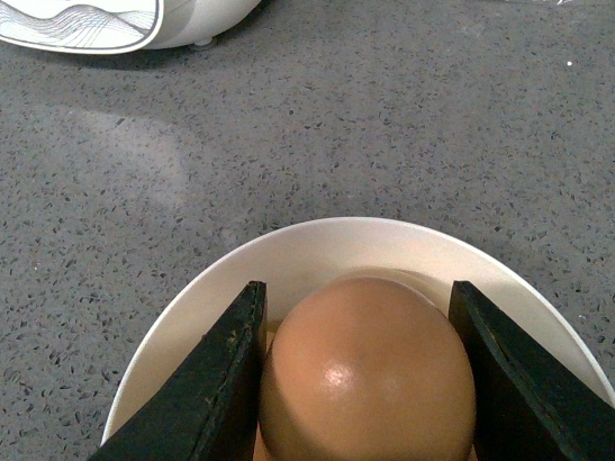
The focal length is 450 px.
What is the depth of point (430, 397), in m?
0.071
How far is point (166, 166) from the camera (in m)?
0.220
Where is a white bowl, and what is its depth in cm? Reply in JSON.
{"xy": [300, 258], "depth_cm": 13.3}
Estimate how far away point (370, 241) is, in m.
0.130
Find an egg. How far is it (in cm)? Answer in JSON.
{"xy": [368, 379], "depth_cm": 7.1}
